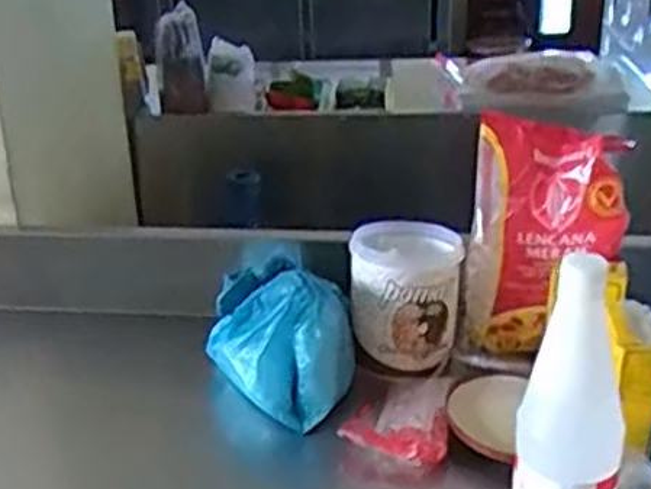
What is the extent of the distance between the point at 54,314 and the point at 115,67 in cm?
46.0

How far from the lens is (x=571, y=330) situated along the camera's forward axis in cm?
60.7

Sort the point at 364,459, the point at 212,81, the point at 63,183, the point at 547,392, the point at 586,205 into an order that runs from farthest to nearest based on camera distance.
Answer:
the point at 212,81 → the point at 63,183 → the point at 586,205 → the point at 364,459 → the point at 547,392

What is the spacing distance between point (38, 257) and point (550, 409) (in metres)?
0.87

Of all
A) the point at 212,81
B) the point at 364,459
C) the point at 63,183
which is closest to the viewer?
the point at 364,459

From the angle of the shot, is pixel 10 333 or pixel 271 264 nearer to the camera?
pixel 271 264

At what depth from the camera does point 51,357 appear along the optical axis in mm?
984

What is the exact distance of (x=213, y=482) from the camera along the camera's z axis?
0.88 metres

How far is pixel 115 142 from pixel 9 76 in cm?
32.6

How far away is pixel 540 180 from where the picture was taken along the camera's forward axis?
0.96m

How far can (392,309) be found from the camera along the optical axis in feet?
2.91

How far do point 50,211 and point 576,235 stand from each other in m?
0.64

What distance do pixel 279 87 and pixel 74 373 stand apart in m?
0.77

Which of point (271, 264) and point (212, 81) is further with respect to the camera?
point (212, 81)

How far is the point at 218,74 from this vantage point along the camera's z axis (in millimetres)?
1412

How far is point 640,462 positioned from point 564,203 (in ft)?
0.97

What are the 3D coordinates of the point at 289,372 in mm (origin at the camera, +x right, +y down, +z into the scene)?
(-34, 119, 859)

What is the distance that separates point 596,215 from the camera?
94.2cm

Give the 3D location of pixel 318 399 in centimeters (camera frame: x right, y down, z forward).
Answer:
(-0.7, 14.5, 85.9)

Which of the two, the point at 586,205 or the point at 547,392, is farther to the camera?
the point at 586,205

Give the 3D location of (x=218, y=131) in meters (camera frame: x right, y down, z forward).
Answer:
(-0.170, -0.179, 1.449)

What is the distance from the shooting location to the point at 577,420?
61.8 centimetres

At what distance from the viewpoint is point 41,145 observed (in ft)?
3.66
